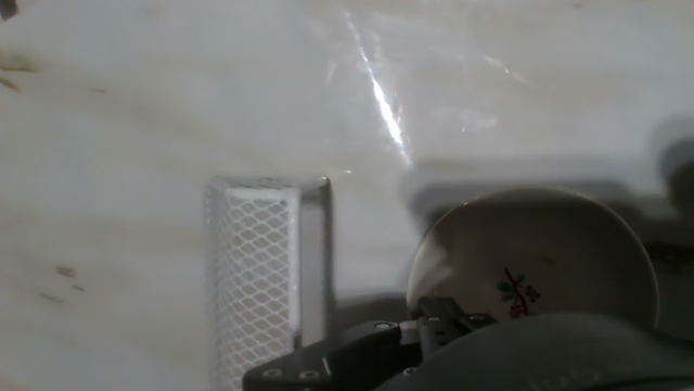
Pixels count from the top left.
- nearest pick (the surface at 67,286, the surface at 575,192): The surface at 575,192
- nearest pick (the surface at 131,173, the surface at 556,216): The surface at 556,216
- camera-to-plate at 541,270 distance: 0.210 m
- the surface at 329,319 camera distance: 0.239 m
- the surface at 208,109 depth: 0.237 m
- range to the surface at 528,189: 0.216 m
